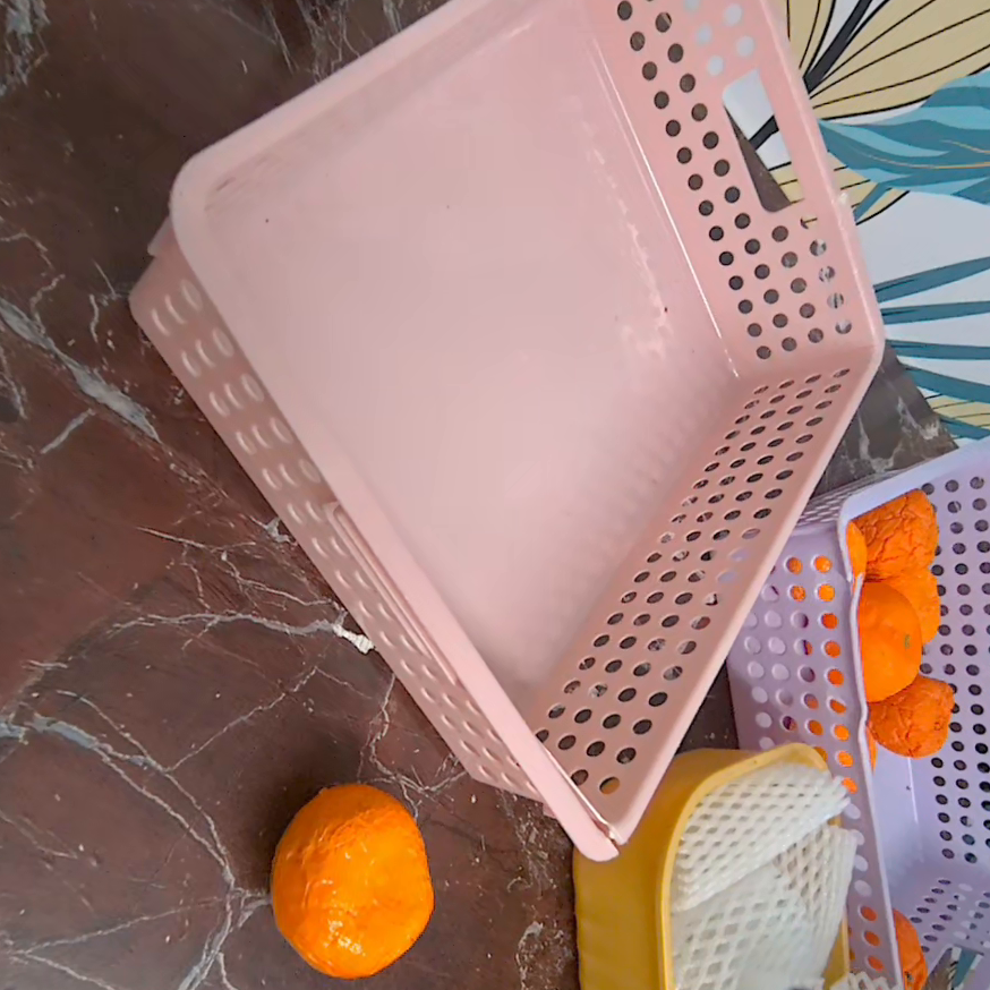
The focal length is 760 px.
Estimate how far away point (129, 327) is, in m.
0.27
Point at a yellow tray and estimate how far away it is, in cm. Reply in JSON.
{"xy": [625, 944], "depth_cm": 35.0}
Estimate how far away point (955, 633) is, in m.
0.58
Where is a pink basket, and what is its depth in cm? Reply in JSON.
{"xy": [527, 363], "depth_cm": 37.5}
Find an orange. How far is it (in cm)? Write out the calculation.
Pixel: (353, 882)
Endpoints: (272, 898), (427, 865)
Apparent span = √((427 - 272)² + (898 - 865)²) = 158 px
Real span ≈ 5.8 cm
Depth = focal length · real span / apparent span = 760 · 5.8 / 158 = 27.9 cm
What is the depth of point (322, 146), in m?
0.30
